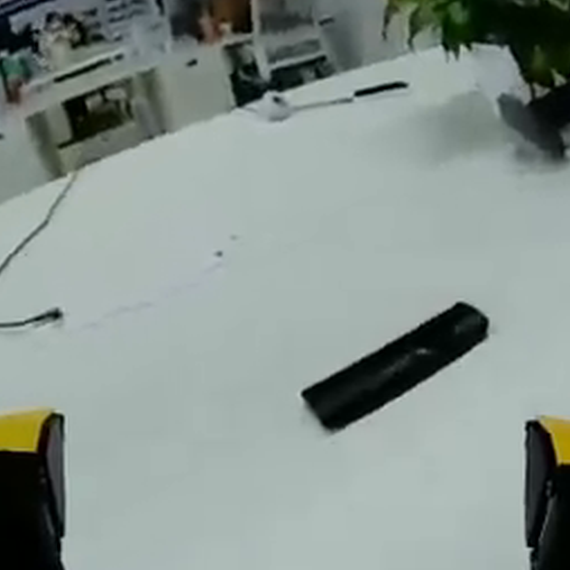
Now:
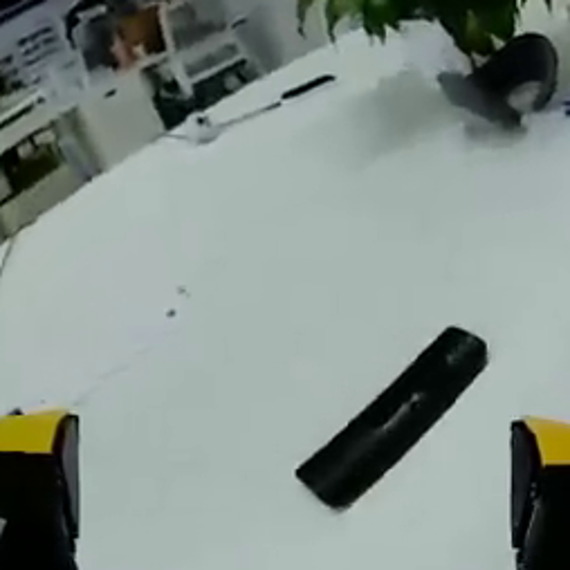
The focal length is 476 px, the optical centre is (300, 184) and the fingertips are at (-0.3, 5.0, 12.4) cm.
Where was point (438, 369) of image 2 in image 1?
[445, 334]
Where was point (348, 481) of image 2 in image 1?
[349, 406]
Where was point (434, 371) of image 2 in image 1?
[440, 335]
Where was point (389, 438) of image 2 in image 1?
[391, 379]
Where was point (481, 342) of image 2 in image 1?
[485, 319]
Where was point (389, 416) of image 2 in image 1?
[393, 362]
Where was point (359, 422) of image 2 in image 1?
[365, 363]
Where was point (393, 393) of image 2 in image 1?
[400, 346]
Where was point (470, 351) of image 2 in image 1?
[475, 324]
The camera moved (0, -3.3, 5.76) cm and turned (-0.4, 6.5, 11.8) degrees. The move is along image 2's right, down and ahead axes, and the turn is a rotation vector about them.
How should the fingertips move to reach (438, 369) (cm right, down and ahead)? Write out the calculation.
In image 1: (445, 334)
Lens distortion: too large to triangulate
Depth by eye: about 28.6 cm
Right of the camera: about 9.1 cm
Down from the camera: about 12.1 cm
Offset = (right, down, depth) - fingertips = (9.1, 12.1, 28.6) - (-0.3, 5.0, 12.4) = (9.4, 7.1, 16.2) cm
Is that point where the fingertips would close? no
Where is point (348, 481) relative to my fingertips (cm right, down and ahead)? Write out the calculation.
In image 1: (349, 406)
Lens distortion: too large to triangulate
Depth by eye: about 24.1 cm
Right of the camera: about 2.9 cm
Down from the camera: about 17.6 cm
Offset = (right, down, depth) - fingertips = (2.9, 17.6, 24.1) - (-0.3, 5.0, 12.4) = (3.2, 12.6, 11.7) cm
Is that point where the fingertips would close? no
